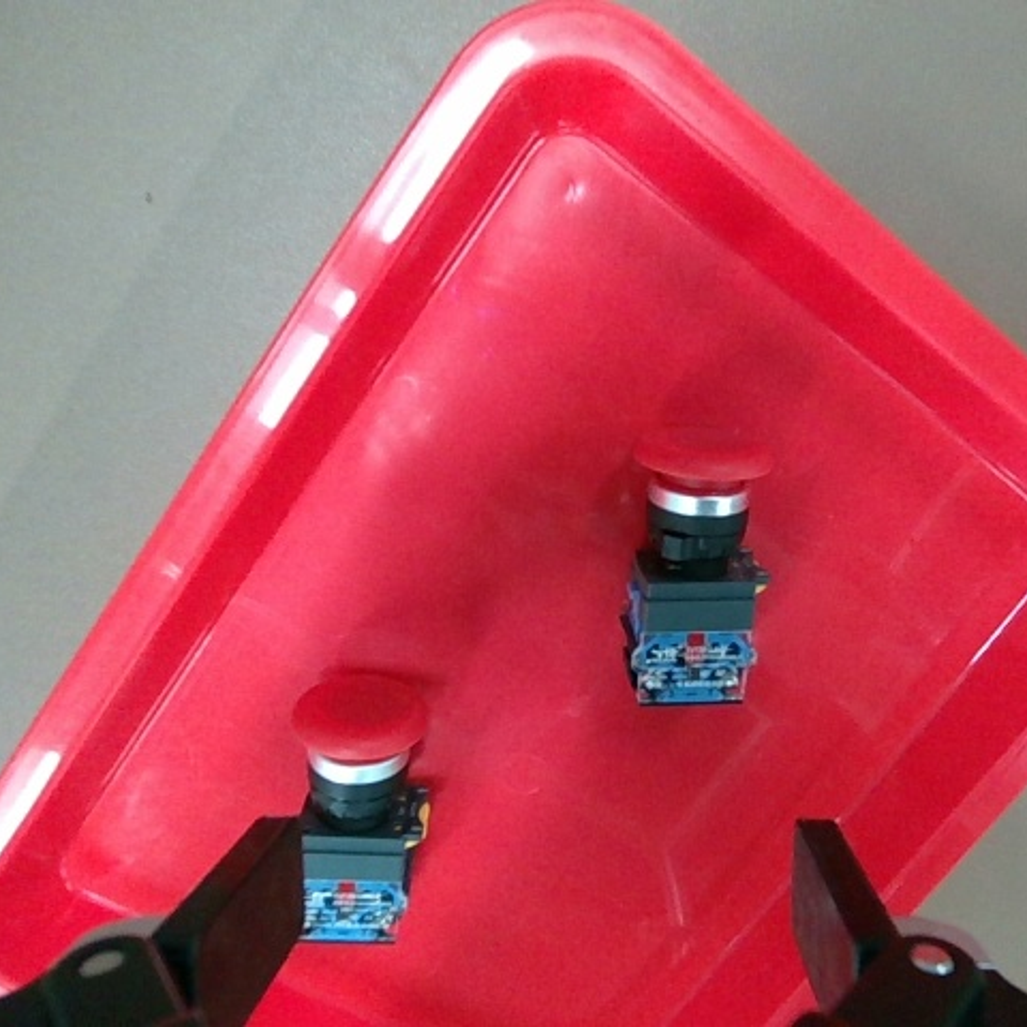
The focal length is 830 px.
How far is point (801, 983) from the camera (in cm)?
28.2
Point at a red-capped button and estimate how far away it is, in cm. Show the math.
Location: (362, 717)
Edges: (292, 717), (426, 717)
Size in the image = 426 - 292 = 134 px
Real size ~ 3.8 cm
Depth = focal length * real size / size in the image = 830 * 3.8 / 134 = 23.5 cm
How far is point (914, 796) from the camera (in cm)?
28.1
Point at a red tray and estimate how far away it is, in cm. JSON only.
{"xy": [589, 255], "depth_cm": 23.2}
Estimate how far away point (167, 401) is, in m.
0.23
